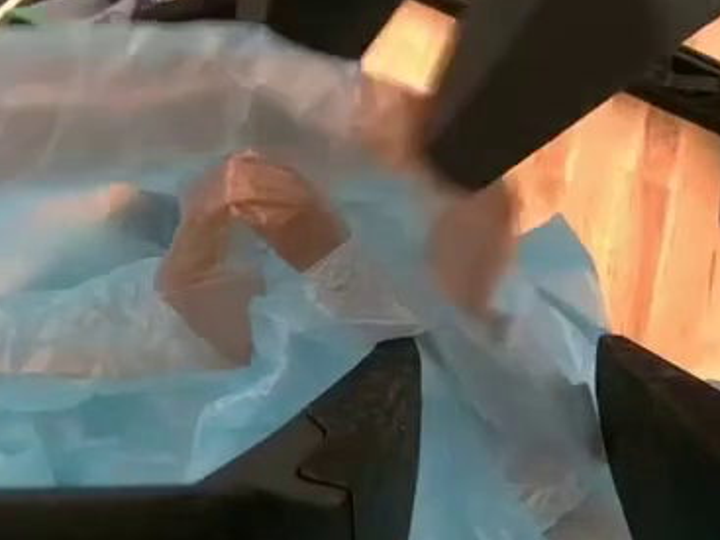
1. Looking at this photo, what's the depth of pixel (x=257, y=448)?
6.9 centimeters
2. Looking at this photo, what's the depth of pixel (x=489, y=130)?
7.7 centimeters
3. Looking at this photo, what's the depth of pixel (x=679, y=6)?
7.2 centimeters
4. Looking at this photo, what's the depth of pixel (x=638, y=319)?
45.7 centimeters
5. Looking at this photo, what's the depth of pixel (x=671, y=6)?
7.1 centimeters
